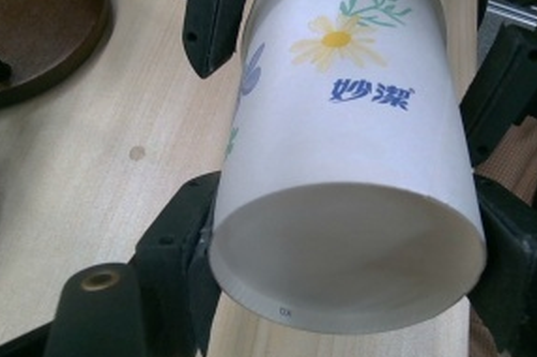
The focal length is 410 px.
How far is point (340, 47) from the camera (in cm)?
7.3
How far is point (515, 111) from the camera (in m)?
0.105
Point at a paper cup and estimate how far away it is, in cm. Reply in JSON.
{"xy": [346, 250], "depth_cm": 7.0}
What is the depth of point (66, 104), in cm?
16.6
